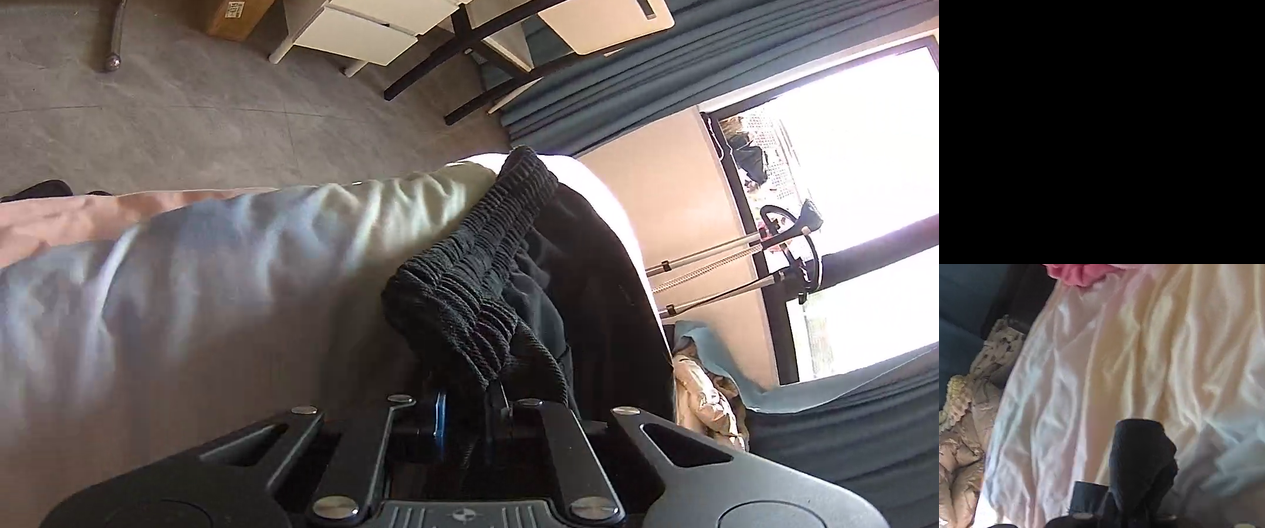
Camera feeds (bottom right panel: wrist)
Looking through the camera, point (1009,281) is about 1693 mm away.
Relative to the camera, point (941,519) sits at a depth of 1120 mm.
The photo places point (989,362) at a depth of 1352 mm.
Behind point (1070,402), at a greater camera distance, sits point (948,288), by 1102 mm.
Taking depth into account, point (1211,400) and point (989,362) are 1211 mm apart.
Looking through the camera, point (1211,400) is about 263 mm away.
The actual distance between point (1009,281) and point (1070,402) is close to 1418 mm.
